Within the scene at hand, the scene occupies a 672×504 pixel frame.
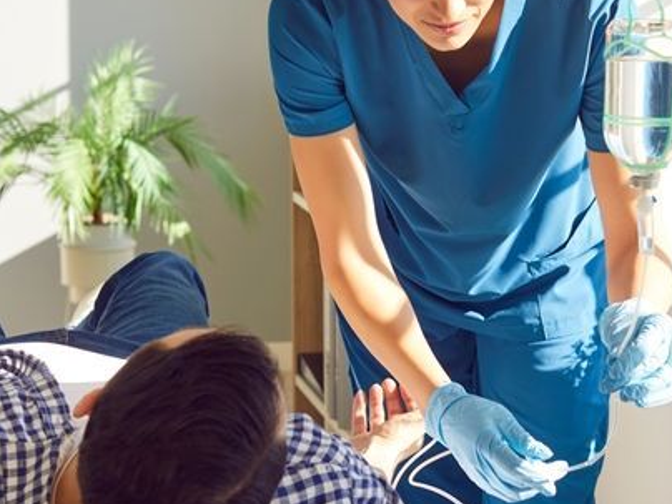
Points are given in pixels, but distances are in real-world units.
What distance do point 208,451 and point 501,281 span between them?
0.70 metres

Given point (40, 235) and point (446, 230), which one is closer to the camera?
point (446, 230)

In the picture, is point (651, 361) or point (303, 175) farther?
point (303, 175)

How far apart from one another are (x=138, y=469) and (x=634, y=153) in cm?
53

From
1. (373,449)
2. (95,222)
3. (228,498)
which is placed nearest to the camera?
(228,498)

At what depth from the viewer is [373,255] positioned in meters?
2.08

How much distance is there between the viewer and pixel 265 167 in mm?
5373

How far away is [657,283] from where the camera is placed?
201cm

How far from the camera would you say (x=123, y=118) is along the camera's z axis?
4862mm

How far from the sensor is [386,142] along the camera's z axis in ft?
7.05

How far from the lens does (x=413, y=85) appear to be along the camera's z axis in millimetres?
2096

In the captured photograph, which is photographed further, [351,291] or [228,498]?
[351,291]

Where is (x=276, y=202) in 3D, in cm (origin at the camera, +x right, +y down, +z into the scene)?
(-18, -15, 541)

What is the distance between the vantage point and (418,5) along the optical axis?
6.13ft

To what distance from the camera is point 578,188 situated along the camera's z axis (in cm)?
216

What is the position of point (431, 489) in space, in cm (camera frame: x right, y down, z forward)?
(11, 28, 213)

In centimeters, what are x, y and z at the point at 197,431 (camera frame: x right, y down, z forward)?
(-12, 15, 153)

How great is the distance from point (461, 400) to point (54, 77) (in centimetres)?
360

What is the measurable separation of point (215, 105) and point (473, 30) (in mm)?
3477

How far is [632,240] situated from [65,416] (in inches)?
26.5

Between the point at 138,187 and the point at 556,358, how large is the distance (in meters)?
2.73

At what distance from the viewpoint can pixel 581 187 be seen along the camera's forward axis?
2.17 metres

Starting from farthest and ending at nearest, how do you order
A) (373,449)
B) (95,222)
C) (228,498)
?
(95,222) > (373,449) > (228,498)
